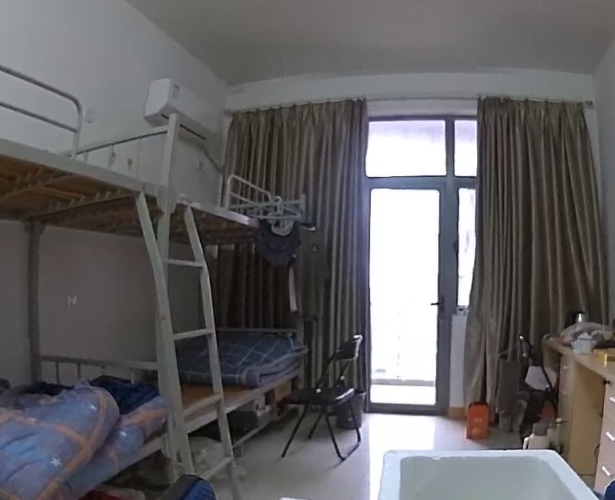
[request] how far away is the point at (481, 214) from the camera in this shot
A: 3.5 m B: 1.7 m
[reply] A
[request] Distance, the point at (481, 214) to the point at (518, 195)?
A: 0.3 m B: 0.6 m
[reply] A
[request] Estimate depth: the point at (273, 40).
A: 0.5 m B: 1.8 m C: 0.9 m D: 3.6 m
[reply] D
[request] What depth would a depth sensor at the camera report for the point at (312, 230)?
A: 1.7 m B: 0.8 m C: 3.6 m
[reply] C
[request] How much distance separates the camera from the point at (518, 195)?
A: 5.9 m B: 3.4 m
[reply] B
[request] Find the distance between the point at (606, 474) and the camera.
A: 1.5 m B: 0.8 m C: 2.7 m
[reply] A
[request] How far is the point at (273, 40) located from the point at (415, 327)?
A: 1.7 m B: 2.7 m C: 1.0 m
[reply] B
